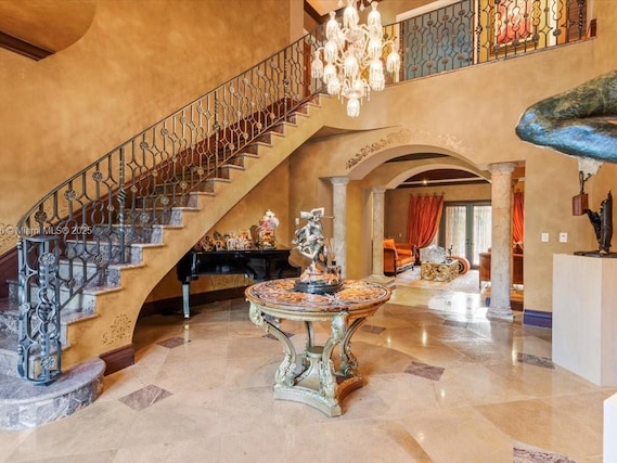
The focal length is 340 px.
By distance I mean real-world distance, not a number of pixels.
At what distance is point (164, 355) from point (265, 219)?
2.52m

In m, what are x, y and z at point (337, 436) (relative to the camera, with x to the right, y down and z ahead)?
(0.17, 1.22, 2.03)

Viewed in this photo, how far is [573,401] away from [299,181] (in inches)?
197

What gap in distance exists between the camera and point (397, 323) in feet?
14.4

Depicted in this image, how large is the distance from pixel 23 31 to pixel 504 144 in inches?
215

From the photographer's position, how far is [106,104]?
13.2 feet

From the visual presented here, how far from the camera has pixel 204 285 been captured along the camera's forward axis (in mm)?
5458

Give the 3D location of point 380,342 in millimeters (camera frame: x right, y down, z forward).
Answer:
(771, 1194, 3689)

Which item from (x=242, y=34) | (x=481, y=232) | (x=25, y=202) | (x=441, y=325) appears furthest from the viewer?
(x=481, y=232)

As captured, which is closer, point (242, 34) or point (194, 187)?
point (194, 187)

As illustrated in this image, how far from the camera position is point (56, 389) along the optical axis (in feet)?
7.23

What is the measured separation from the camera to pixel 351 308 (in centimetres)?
217

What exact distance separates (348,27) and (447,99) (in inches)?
86.6

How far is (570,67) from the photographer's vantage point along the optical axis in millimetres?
4260

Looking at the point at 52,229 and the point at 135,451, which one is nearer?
the point at 135,451

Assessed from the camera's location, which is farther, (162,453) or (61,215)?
(61,215)

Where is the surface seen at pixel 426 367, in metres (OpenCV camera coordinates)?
(1.04, 1.20, 3.02)

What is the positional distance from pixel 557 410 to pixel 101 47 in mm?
5614

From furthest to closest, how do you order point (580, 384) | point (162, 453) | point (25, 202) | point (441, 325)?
point (441, 325)
point (25, 202)
point (580, 384)
point (162, 453)

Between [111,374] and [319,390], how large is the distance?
1.77m

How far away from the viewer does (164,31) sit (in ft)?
15.3

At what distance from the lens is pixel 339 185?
6205 millimetres

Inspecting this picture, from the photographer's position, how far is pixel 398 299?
5.90m
